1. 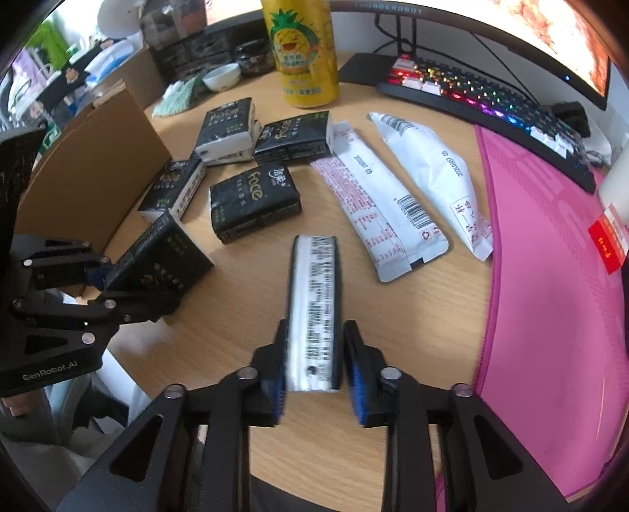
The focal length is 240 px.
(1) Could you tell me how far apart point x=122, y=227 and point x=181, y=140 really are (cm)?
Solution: 14.1
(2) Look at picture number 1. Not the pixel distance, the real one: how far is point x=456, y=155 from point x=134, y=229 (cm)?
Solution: 29.2
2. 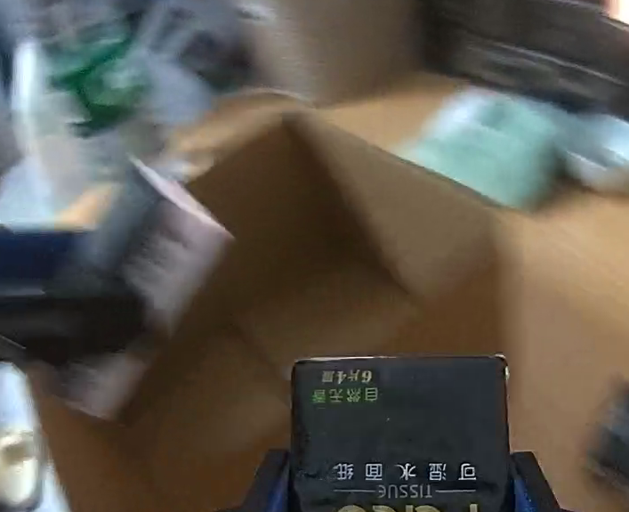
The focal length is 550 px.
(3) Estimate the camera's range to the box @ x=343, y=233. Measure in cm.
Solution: 37.0
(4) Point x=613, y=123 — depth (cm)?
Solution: 37.8
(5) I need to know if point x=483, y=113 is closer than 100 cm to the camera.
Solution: yes
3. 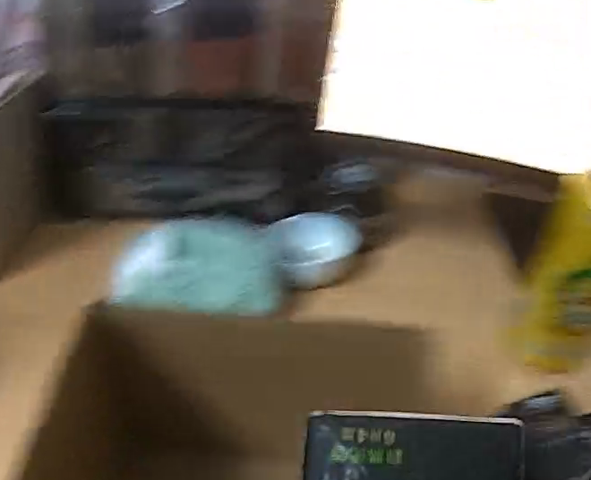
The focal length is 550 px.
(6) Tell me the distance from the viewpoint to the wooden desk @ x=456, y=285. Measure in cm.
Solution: 44.7
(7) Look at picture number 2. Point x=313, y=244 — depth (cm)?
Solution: 37.2
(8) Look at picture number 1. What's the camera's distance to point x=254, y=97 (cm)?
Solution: 28.3
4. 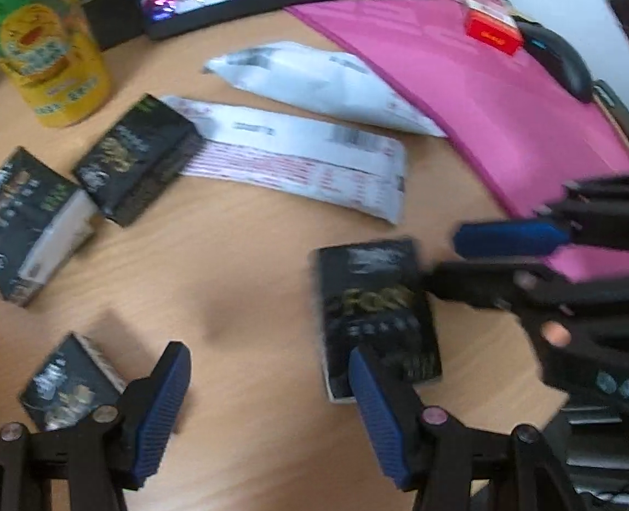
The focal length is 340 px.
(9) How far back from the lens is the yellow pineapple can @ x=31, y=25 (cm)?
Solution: 9.6
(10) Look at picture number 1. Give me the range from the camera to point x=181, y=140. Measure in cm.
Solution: 25.7
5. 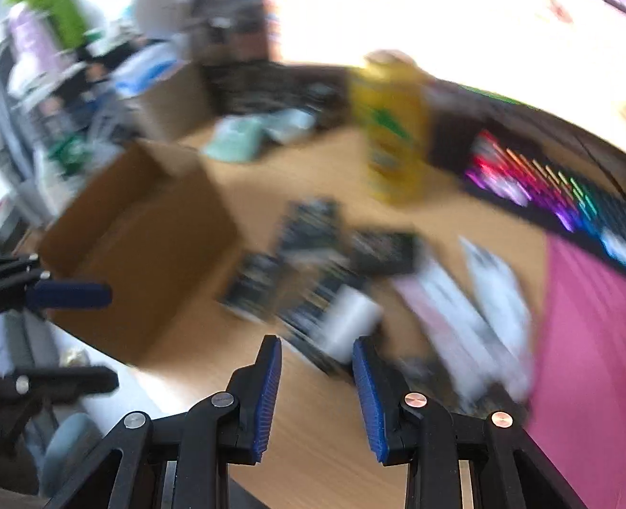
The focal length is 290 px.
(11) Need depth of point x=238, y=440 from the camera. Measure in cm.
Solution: 6.4
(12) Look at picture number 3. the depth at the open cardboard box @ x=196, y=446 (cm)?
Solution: 29.3
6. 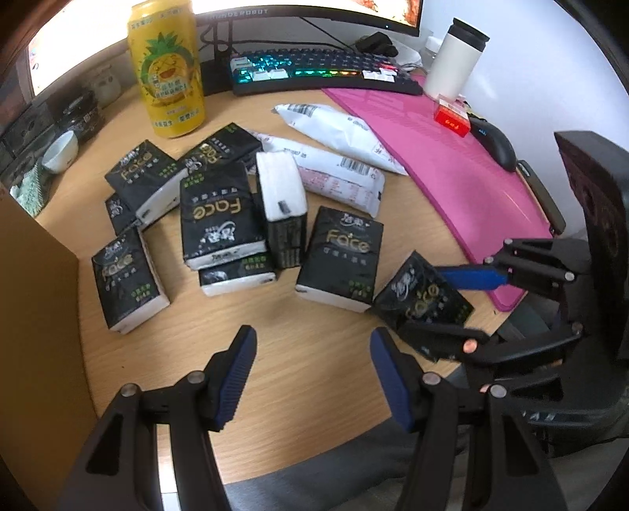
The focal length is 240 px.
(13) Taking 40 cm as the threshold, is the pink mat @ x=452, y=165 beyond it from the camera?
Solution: no
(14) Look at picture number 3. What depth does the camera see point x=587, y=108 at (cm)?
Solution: 34.6
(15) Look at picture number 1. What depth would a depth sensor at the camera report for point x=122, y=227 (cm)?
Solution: 20.0
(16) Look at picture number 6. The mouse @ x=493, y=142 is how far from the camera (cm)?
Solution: 25.5
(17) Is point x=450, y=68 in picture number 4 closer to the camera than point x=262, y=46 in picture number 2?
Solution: yes
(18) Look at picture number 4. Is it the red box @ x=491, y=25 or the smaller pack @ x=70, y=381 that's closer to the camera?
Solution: smaller pack
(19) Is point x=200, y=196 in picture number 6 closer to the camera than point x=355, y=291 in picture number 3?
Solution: yes
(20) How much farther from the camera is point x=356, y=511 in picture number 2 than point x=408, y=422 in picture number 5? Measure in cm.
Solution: 3.0
